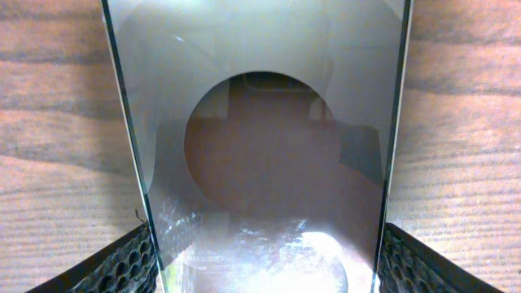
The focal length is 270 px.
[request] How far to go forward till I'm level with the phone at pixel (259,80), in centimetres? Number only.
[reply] 0.9
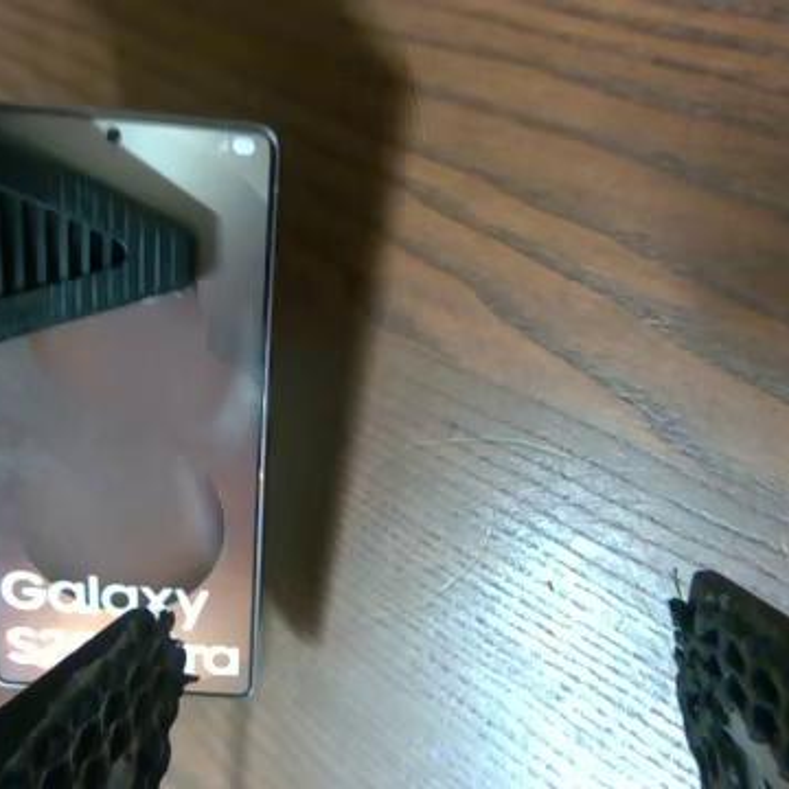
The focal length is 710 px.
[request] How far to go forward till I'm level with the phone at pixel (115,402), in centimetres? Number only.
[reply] 9.1
